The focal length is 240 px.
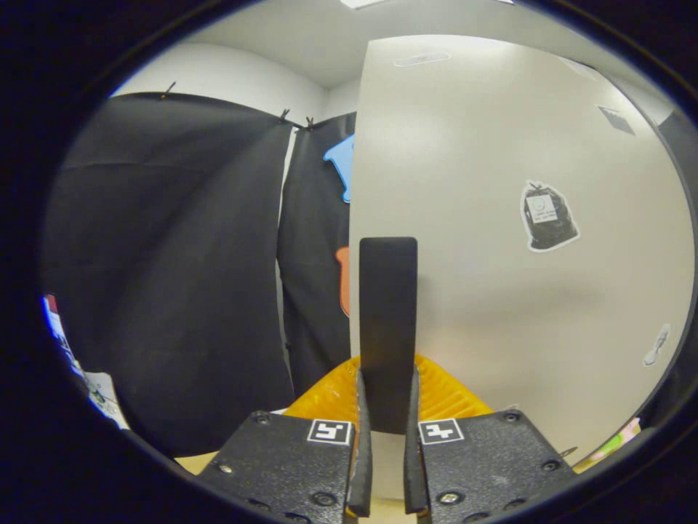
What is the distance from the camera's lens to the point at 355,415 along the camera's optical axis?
0.07 m

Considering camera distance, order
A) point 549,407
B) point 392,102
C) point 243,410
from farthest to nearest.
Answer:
point 243,410
point 392,102
point 549,407

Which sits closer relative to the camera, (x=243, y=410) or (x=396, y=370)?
(x=396, y=370)

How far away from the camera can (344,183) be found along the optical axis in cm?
88.4

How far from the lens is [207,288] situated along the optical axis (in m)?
0.77

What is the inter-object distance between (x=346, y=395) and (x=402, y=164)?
17.7 centimetres

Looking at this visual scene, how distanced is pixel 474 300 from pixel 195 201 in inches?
41.67

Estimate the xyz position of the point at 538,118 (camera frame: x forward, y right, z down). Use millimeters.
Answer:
(103, 140, -133)

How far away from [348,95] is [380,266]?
1.78 metres

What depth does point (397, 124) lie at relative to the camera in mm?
168

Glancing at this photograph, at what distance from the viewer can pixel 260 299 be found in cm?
87.8

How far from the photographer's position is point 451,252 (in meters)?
0.14

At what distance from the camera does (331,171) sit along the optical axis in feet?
3.00

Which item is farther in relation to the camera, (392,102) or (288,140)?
(288,140)

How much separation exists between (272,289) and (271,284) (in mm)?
24

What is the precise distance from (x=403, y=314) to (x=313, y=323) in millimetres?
809

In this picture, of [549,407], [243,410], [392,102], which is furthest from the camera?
[243,410]

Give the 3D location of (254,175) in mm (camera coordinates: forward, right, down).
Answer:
(878, -416, -410)

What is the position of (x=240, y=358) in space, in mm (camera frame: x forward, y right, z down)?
(781, -444, 418)

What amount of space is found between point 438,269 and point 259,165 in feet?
3.27

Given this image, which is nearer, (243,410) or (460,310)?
(460,310)

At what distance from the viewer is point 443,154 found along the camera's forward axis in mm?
147

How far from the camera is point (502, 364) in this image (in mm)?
120
